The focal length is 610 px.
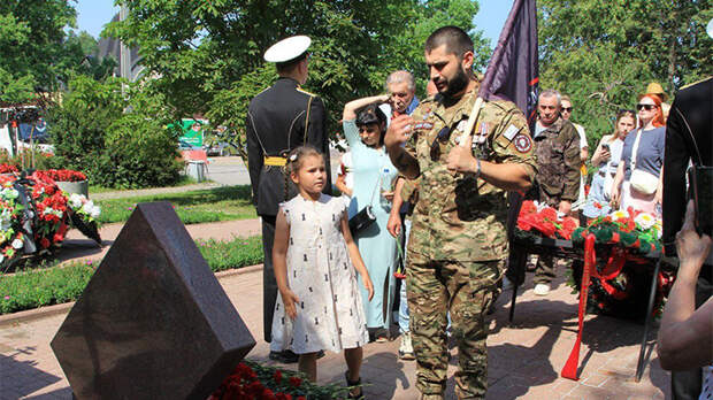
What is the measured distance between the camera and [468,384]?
338 centimetres

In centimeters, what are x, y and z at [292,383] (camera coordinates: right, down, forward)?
(-32, 93, 310)

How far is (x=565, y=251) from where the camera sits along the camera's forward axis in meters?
5.27

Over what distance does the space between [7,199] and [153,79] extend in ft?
31.5

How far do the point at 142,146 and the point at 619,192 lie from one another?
535 inches

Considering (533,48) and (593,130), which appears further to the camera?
(593,130)

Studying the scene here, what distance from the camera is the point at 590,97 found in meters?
18.7

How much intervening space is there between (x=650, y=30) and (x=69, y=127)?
27.0m

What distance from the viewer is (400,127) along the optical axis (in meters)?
3.22

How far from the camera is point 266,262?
477cm

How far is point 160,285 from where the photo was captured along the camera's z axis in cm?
230

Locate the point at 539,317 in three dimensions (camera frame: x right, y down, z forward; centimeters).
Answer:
(183, 117, 609)

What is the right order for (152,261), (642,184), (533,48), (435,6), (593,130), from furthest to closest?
(435,6)
(593,130)
(642,184)
(533,48)
(152,261)

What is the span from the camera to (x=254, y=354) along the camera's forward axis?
5.06 meters

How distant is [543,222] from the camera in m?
5.42

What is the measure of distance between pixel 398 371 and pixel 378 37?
534 inches

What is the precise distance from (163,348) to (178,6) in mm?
14441

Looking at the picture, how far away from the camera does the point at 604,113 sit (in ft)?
61.0

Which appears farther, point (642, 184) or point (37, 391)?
point (642, 184)

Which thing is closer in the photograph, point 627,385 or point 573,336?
point 627,385

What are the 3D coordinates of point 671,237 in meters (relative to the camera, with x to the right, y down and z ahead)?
(1.68, 0.20, 3.28)

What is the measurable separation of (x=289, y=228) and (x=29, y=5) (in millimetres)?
40892

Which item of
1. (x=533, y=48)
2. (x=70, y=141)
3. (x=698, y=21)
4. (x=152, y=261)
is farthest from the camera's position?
(x=698, y=21)
